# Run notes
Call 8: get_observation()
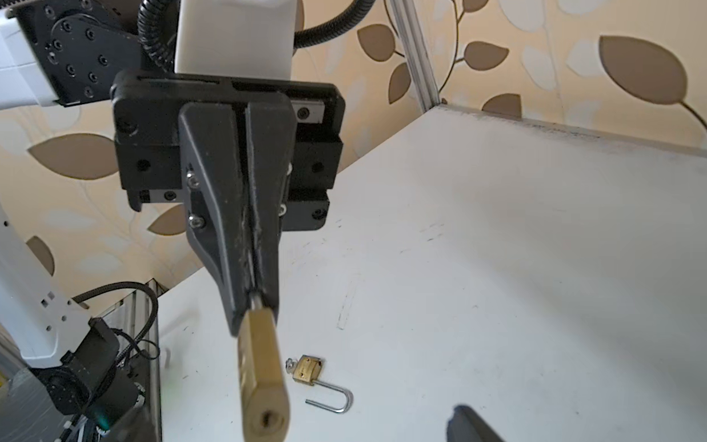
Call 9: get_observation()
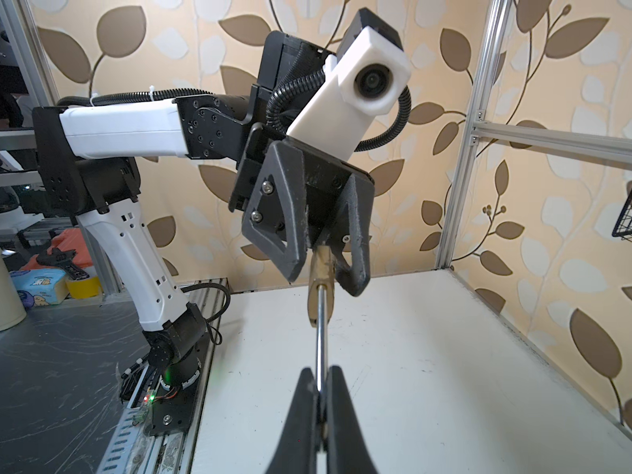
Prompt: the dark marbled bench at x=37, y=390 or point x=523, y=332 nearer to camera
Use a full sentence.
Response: Comparing the dark marbled bench at x=37, y=390 and point x=523, y=332, the smaller distance from the camera belongs to the dark marbled bench at x=37, y=390.

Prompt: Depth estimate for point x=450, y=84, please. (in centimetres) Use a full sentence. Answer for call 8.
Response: Point x=450, y=84 lies at roughly 86.4 centimetres from the camera.

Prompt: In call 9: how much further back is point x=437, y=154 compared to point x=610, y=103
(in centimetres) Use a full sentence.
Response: Taking point x=610, y=103 as the reference, point x=437, y=154 is farther away by 32.8 centimetres.

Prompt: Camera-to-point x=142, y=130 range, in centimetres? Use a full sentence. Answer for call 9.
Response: The camera depth at point x=142, y=130 is 28.5 centimetres.

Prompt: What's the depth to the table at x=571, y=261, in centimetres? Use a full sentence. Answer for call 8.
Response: Relative to the camera, the table at x=571, y=261 sits at a depth of 45.5 centimetres.

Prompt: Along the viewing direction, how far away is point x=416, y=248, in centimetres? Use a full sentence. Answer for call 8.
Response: Relative to the camera, point x=416, y=248 sits at a depth of 55.5 centimetres.

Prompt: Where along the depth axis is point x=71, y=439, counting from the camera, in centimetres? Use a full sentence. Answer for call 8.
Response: The camera sees point x=71, y=439 at a depth of 46.8 centimetres.

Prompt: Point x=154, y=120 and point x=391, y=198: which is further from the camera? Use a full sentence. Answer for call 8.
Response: Between point x=154, y=120 and point x=391, y=198, the more distant from the lens is point x=391, y=198.

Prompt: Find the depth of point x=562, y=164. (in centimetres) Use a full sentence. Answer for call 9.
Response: Relative to the camera, point x=562, y=164 sits at a depth of 53.6 centimetres.

